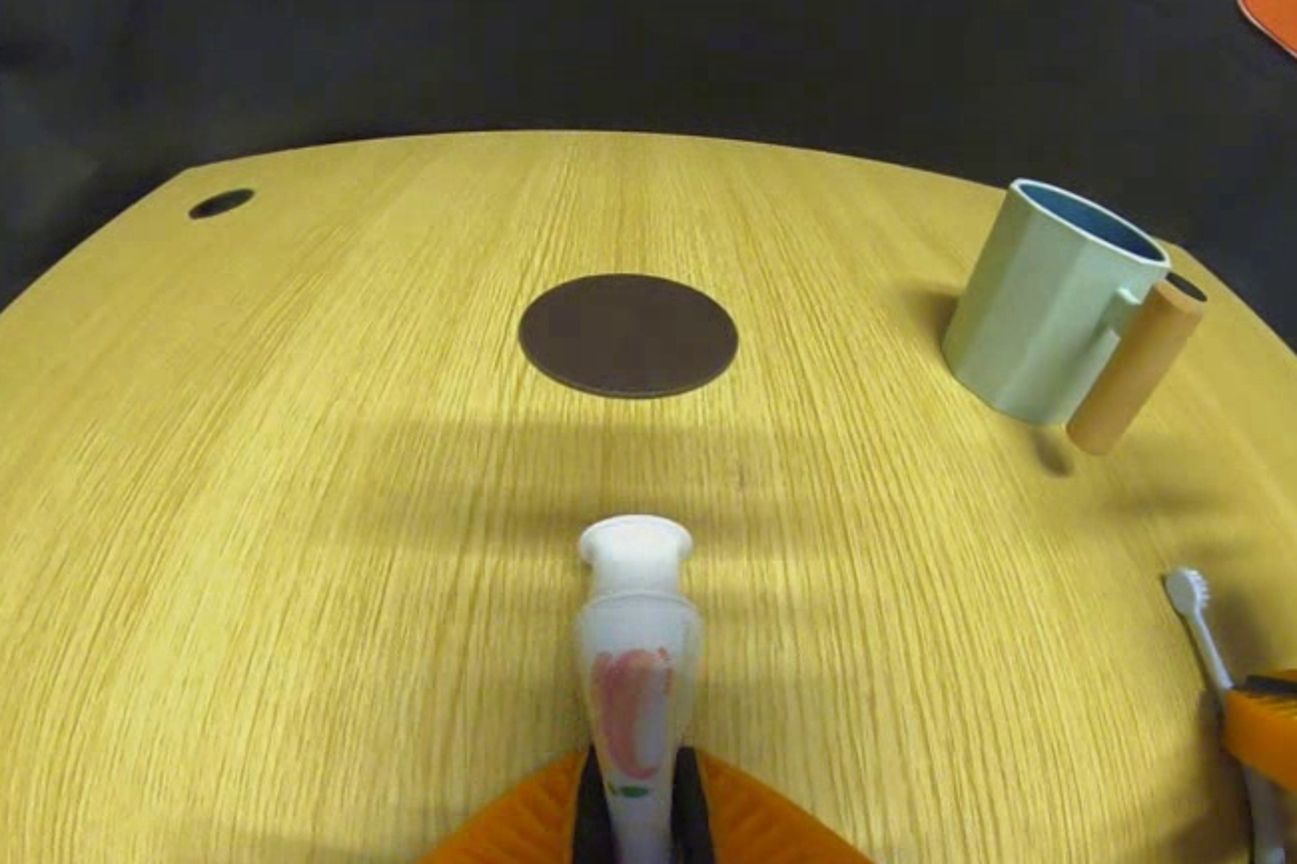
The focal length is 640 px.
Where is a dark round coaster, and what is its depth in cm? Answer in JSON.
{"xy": [625, 336], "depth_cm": 29.7}
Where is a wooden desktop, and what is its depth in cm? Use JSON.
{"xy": [208, 561], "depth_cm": 20.2}
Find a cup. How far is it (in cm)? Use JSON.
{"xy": [1042, 304], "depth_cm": 22.9}
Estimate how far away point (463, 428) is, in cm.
25.4
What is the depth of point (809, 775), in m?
0.170
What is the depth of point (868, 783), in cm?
16.8
